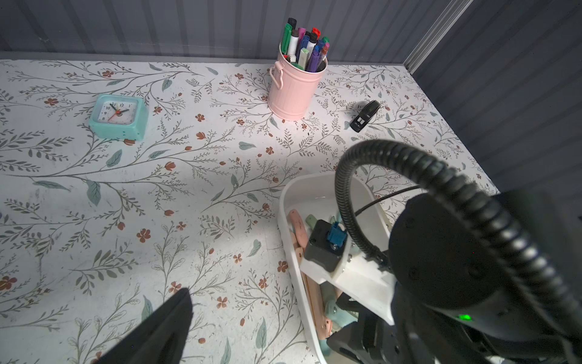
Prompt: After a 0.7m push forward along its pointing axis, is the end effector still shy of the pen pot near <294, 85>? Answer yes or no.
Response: no

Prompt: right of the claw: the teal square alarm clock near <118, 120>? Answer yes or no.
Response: no

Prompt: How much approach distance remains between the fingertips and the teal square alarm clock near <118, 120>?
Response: roughly 25.4cm

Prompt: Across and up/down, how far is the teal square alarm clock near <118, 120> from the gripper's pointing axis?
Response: left 26.3cm, up 2.6cm

